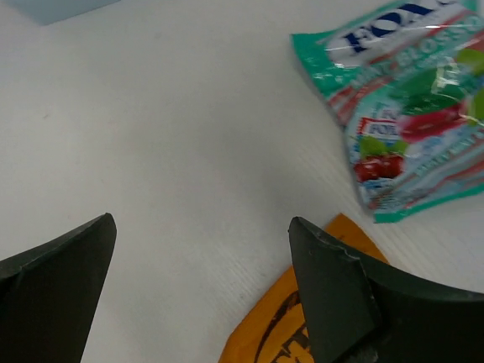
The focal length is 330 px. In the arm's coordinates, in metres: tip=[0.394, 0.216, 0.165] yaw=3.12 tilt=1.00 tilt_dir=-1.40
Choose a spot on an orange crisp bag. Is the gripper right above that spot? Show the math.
Orange crisp bag: pixel (266, 350)
Where the gripper would land: (255, 219)
Gap right in the picture ≈ 0.015 m
Gap up in the picture ≈ -0.097 m
Picture right, in the arm's axes = (cos(yaw), sin(yaw)) = (cos(3.12), sin(3.12)) = (-1.000, 0.022)
Picture up, in the arm's axes = (-sin(yaw), cos(yaw)) = (-0.022, -1.000)
Move = gap right × picture right + gap up × picture up = 0.015 × (-1.000, 0.022) + (-0.097) × (-0.022, -1.000) = (-0.013, 0.097) m
Target = tip + move = (0.394, 0.216) + (-0.013, 0.097) = (0.381, 0.313) m
Length of the move = √((-0.013)² + 0.097²) = 0.098 m
Lined up (within 0.02 m)? 0.098 ≥ 0.02, so no
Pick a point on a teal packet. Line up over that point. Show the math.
Teal packet: pixel (398, 73)
Where the gripper would land: (255, 219)
Gap right in the picture ≈ 0.109 m
Gap up in the picture ≈ 0.106 m
Picture right, in the arm's axes = (cos(yaw), sin(yaw)) = (cos(3.12), sin(3.12)) = (-1.000, 0.022)
Picture up, in the arm's axes = (-sin(yaw), cos(yaw)) = (-0.022, -1.000)
Move = gap right × picture right + gap up × picture up = 0.109 × (-1.000, 0.022) + 0.106 × (-0.022, -1.000) = (-0.111, -0.104) m
Target = tip + move = (0.394, 0.216) + (-0.111, -0.104) = (0.283, 0.112) m
Length of the move = √((-0.111)² + (-0.104)²) = 0.152 m
Lined up to begin with (within 0.02 m)? 0.152 ≥ 0.02, so no
